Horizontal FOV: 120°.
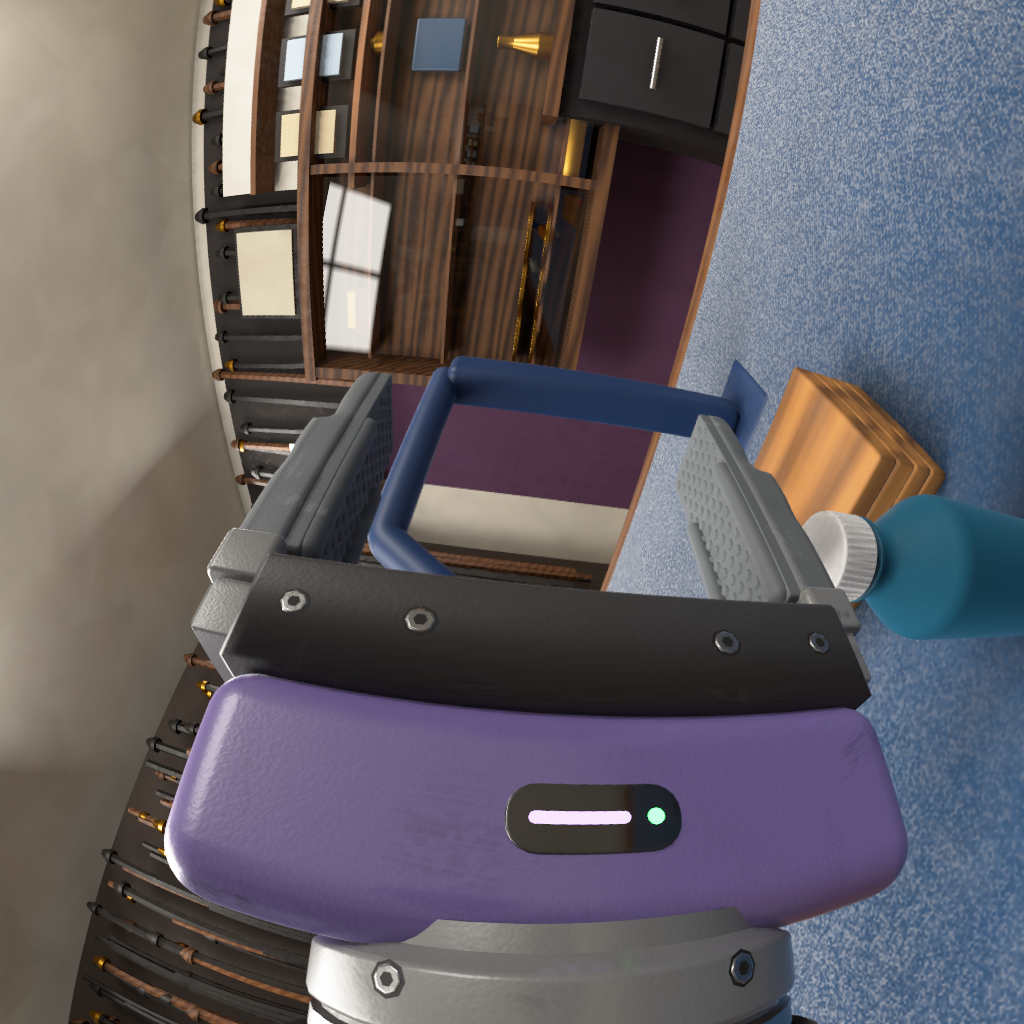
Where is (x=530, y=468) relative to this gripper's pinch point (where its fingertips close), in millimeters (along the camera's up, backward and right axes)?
(235, -2777, 101)

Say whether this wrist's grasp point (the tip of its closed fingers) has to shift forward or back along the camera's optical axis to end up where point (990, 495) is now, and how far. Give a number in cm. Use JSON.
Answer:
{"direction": "forward", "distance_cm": 4.0}

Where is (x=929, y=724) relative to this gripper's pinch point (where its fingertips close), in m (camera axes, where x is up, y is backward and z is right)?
(-0.161, -0.058, 0.255)

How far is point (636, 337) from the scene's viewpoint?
236.9 cm

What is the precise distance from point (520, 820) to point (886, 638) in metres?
0.357

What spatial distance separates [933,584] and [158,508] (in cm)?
296.7

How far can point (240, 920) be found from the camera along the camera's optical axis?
1.199 metres

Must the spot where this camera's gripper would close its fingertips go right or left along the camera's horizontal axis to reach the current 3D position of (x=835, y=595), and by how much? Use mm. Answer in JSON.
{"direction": "right", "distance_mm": 57}

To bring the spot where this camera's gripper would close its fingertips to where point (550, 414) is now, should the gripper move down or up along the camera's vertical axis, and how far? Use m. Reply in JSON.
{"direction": "up", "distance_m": 0.088}

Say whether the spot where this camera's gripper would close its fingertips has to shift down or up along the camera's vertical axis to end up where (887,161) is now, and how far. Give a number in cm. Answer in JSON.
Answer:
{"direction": "up", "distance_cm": 27.0}

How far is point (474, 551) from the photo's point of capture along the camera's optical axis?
3.217 metres

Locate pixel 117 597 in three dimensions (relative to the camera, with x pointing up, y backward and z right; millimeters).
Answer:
(-433, -1889, -1999)

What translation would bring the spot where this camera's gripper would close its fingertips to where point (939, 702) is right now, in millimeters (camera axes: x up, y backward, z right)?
(-145, -55, 257)

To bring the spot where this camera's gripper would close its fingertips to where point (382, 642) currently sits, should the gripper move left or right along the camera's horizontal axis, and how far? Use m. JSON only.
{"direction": "left", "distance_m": 0.026}

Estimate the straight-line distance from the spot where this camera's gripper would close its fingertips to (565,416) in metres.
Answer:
0.422

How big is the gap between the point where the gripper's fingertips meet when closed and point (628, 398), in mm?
421

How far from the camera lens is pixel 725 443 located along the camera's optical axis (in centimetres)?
13.1

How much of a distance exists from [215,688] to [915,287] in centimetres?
262.8

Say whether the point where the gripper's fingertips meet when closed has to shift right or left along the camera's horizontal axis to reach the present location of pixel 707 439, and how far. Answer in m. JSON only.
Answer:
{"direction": "right", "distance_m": 0.048}

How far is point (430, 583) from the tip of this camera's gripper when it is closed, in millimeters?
94
